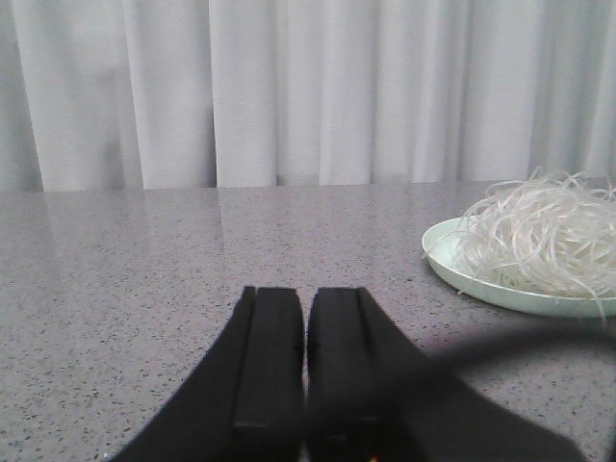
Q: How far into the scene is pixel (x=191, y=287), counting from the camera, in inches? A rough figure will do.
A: ~16 in.
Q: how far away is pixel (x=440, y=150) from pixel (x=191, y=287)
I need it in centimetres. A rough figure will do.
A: ~48 cm.
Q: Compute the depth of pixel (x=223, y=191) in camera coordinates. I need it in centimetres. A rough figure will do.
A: ~73 cm.
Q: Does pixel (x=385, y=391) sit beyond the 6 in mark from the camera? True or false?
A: False.
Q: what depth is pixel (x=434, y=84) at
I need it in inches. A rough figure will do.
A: ~27 in.
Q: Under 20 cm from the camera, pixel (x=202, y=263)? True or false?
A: False.
